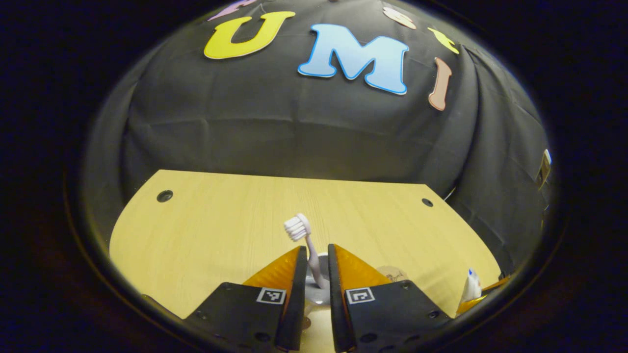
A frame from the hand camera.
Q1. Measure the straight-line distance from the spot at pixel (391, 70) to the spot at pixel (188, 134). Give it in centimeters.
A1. 80.6

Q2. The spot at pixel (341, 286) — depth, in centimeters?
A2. 7.6

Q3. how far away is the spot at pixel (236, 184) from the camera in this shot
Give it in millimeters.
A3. 428

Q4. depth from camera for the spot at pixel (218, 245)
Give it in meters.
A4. 0.235

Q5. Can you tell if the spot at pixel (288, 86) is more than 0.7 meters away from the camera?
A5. No.

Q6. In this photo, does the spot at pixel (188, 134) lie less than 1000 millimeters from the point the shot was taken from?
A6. Yes.

